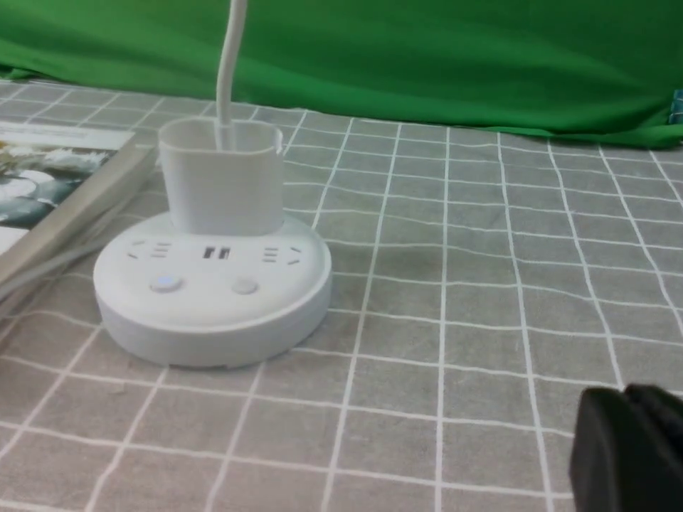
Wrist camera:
Depth of the spot at (291, 321) from the viewer?

34.7 cm.

I'm trying to figure out if the spot at (336, 246) or the spot at (503, 81) is closer to the camera. Which?

The spot at (336, 246).

how far between the spot at (136, 28) and the spot at (503, 81)

35.5 cm.

How far away does the spot at (117, 175) sit from the point where this was shot?

44.8 cm.

At what distance from the camera does the spot at (109, 215) appear?

45.0 cm.

Which is nearer to us in this shot, the spot at (136, 28) or the spot at (429, 167)?

The spot at (429, 167).

How far apart are the spot at (336, 246) and the spot at (429, 167) in real space, point to point?

15.0 cm.

